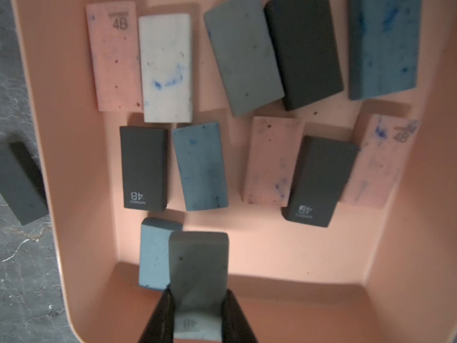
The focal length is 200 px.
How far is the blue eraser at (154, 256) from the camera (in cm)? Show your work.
Physical span: about 4.7 cm
Edges: (147, 288), (163, 219)
Span in the image = sqrt((163 - 147)^2 + (288 - 219)^2) = 71 px
Depth = focal length * physical span / span in the image = 200 * 4.7 / 71 = 13.2 cm
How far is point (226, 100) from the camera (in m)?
0.11
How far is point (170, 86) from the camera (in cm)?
10.5
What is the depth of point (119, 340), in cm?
12.5
